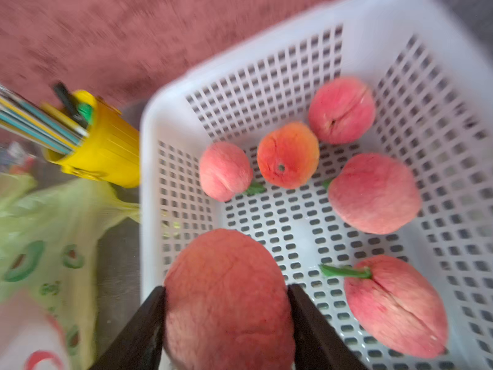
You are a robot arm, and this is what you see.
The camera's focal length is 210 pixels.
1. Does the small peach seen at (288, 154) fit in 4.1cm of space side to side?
No
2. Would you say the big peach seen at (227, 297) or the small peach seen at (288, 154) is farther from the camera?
The small peach.
